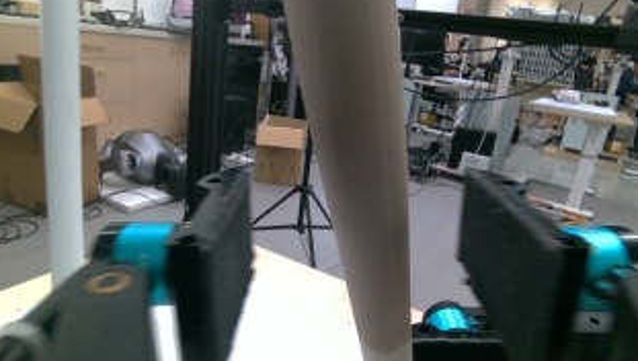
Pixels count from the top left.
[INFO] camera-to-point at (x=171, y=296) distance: 7.5 centimetres
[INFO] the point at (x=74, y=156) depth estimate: 25.9 centimetres
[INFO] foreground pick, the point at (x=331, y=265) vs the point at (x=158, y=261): The point at (x=158, y=261)
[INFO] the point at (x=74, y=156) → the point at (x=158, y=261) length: 21.6 centimetres
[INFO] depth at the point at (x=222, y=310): 7.8 centimetres
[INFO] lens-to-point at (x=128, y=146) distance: 235.5 centimetres
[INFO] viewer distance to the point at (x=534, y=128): 484.2 centimetres
